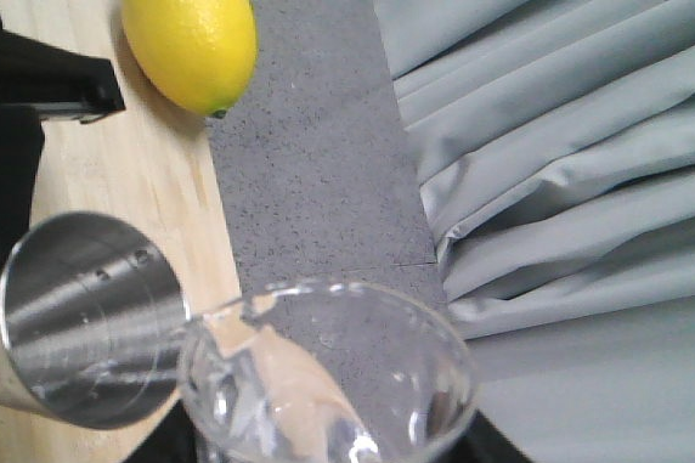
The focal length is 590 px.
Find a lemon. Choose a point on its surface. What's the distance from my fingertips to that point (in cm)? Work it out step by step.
Where the fingertips would meet: at (329, 440), depth ≈ 11.7 cm
Lemon: at (193, 48), depth ≈ 28.8 cm
Forward = object depth - fingertip depth = 28.8 - 11.7 = 17.1 cm
Right of the fingertips ≈ -6.4 cm
Down from the fingertips ≈ -14.3 cm
Straight-line distance = √(forward² + right² + down²) = √(17.1² + (-6.4)² + (-14.3)²) = 23.2 cm
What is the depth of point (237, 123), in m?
0.408
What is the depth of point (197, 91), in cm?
30.1
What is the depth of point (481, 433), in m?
0.097
